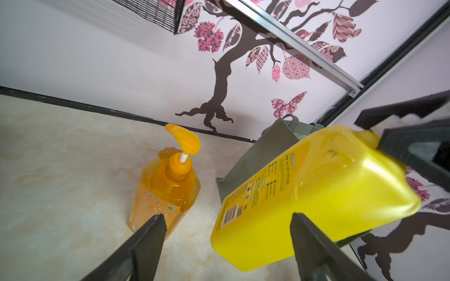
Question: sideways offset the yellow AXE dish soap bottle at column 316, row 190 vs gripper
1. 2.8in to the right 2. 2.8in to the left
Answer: 1

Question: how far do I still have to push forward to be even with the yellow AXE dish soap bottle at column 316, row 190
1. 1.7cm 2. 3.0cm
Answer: 2

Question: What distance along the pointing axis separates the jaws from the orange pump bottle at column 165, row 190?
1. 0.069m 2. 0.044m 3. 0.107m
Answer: 3

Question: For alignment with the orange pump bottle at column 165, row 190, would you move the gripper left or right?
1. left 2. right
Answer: 1

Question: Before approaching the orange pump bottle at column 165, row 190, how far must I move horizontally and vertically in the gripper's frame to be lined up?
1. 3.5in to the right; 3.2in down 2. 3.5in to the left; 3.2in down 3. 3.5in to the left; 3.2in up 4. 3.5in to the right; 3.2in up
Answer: 2

